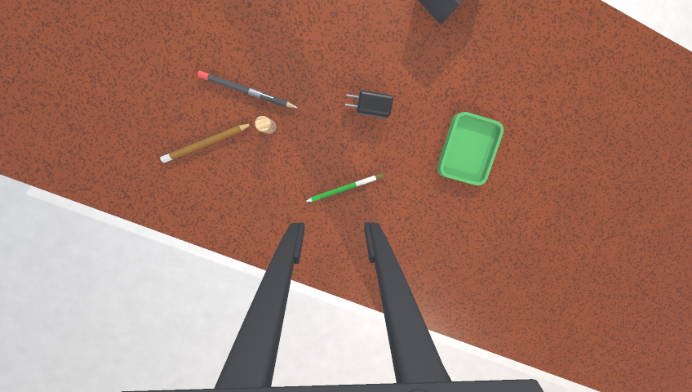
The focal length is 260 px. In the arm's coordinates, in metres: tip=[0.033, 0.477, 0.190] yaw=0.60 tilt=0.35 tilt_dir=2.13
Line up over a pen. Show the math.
Pen: pixel (345, 187)
Going straight down, the gripper lands at: (332, 177)
Offset right in the image ~ 0.019 m
Offset up in the image ~ -0.014 m
Image right, in the arm's axes = (cos(yaw), sin(yaw)) = (cos(0.60), sin(0.60)) = (0.825, 0.565)
Image up, in the arm's axes = (-sin(yaw), cos(yaw)) = (-0.565, 0.825)
Move = offset right * image right + offset up * image up = 0.019 * (0.825, 0.565) + (-0.014) * (-0.565, 0.825) = (0.024, -0.001) m
Goal = tip + move = (0.033, 0.477) + (0.024, -0.001) = (0.057, 0.476) m
Length of the move = sqrt(0.024**2 + (-0.001)**2) = 0.024 m
Lined up before the move (within 0.02 m)? 0.024 >= 0.02, so no
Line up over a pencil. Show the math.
Pencil: pixel (245, 89)
Going straight down, the gripper lands at: (332, 177)
Offset right in the image ~ -0.120 m
Offset up in the image ~ 0.122 m
Image right, in the arm's axes = (cos(yaw), sin(yaw)) = (cos(0.60), sin(0.60)) = (0.825, 0.565)
Image up, in the arm's axes = (-sin(yaw), cos(yaw)) = (-0.565, 0.825)
Move = offset right * image right + offset up * image up = -0.120 * (0.825, 0.565) + 0.122 * (-0.565, 0.825) = (-0.168, 0.033) m
Goal = tip + move = (0.033, 0.477) + (-0.168, 0.033) = (-0.135, 0.510) m
Length of the move = sqrt((-0.168)**2 + 0.033**2) = 0.171 m
Lined up before the move (within 0.02 m)? 0.171 >= 0.02, so no
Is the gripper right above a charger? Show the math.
Charger: pixel (373, 104)
Going straight down, the gripper lands at: (332, 177)
Offset right in the image ~ 0.056 m
Offset up in the image ~ 0.103 m
Image right, in the arm's axes = (cos(yaw), sin(yaw)) = (cos(0.60), sin(0.60)) = (0.825, 0.565)
Image up, in the arm's axes = (-sin(yaw), cos(yaw)) = (-0.565, 0.825)
Move = offset right * image right + offset up * image up = 0.056 * (0.825, 0.565) + 0.103 * (-0.565, 0.825) = (-0.012, 0.117) m
Goal = tip + move = (0.033, 0.477) + (-0.012, 0.117) = (0.021, 0.594) m
Length of the move = sqrt((-0.012)**2 + 0.117**2) = 0.118 m
Lined up (within 0.02 m)? 0.118 >= 0.02, so no
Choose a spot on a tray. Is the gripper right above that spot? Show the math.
Tray: pixel (470, 148)
Going straight down, the gripper lands at: (332, 177)
Offset right in the image ~ 0.209 m
Offset up in the image ~ 0.045 m
Image right, in the arm's axes = (cos(yaw), sin(yaw)) = (cos(0.60), sin(0.60)) = (0.825, 0.565)
Image up, in the arm's axes = (-sin(yaw), cos(yaw)) = (-0.565, 0.825)
Move = offset right * image right + offset up * image up = 0.209 * (0.825, 0.565) + 0.045 * (-0.565, 0.825) = (0.147, 0.155) m
Goal = tip + move = (0.033, 0.477) + (0.147, 0.155) = (0.180, 0.632) m
Length of the move = sqrt(0.147**2 + 0.155**2) = 0.214 m
Lined up (within 0.02 m)? 0.214 >= 0.02, so no
